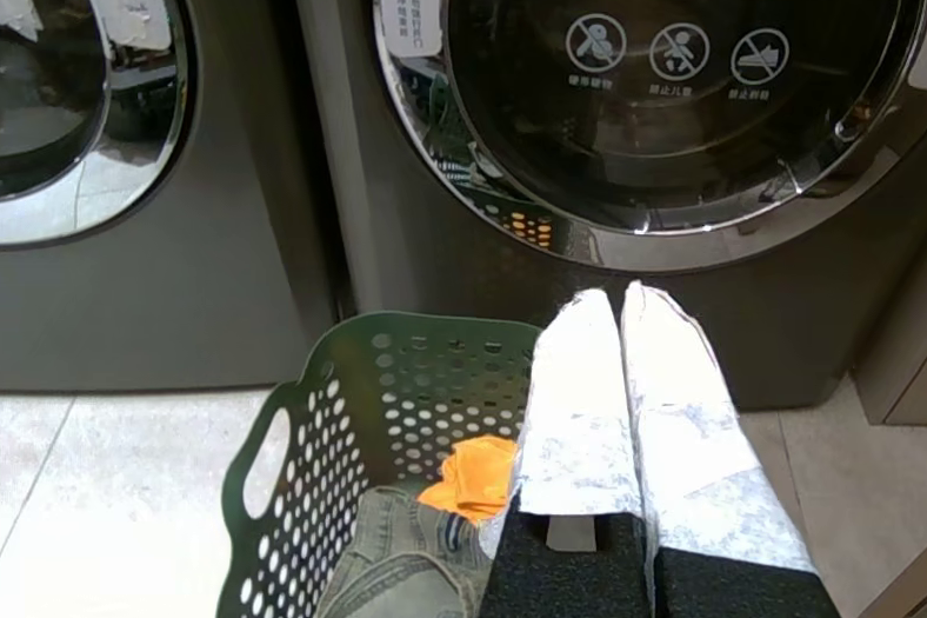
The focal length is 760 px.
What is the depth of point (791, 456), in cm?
107.1
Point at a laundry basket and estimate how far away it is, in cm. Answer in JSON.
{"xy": [413, 385], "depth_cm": 85.9}
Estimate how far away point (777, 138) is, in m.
0.748
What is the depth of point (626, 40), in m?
0.668
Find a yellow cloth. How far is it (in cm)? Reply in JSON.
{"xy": [471, 491], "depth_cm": 85.2}
